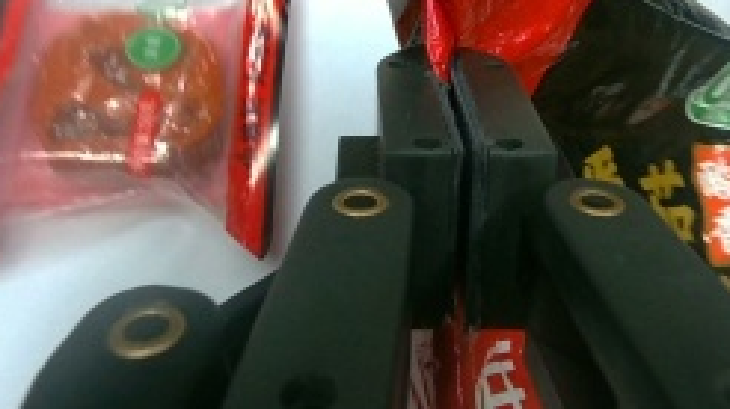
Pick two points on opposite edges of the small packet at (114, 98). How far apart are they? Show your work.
Actual size ≈ 8.6 cm
Edge pixels: (9, 89), (278, 113)
Size in the image = √((278 − 9)² + (113 − 89)²) = 270 px
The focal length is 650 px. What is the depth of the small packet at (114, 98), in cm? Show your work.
Depth = focal length × actual size ÷ size in the image = 650 × 8.6 ÷ 270 = 20.7 cm
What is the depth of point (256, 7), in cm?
22.8
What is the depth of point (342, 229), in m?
0.073
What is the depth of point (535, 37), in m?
0.129
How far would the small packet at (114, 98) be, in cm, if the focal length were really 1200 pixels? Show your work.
Depth = focal length × actual size ÷ size in the image = 1200 × 8.6 ÷ 270 = 38.2 cm
